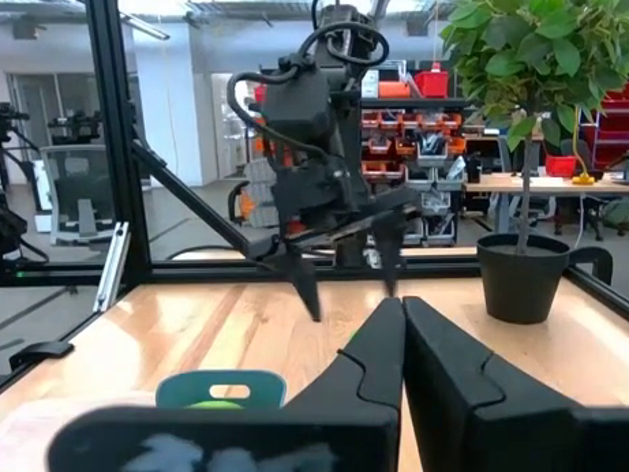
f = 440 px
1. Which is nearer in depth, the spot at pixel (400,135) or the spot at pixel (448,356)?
the spot at pixel (448,356)
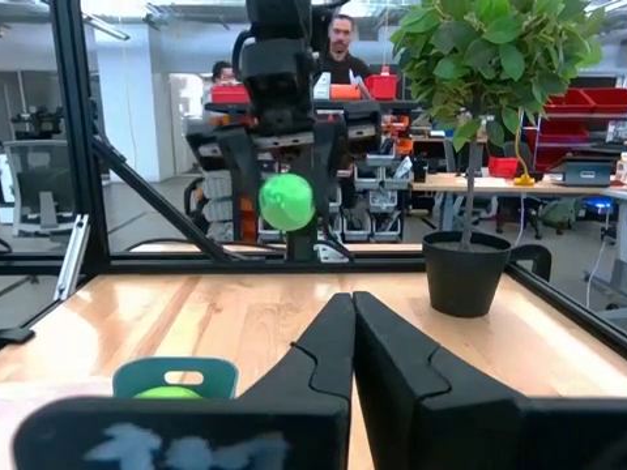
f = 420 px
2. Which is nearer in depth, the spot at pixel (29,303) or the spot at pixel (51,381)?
the spot at pixel (51,381)
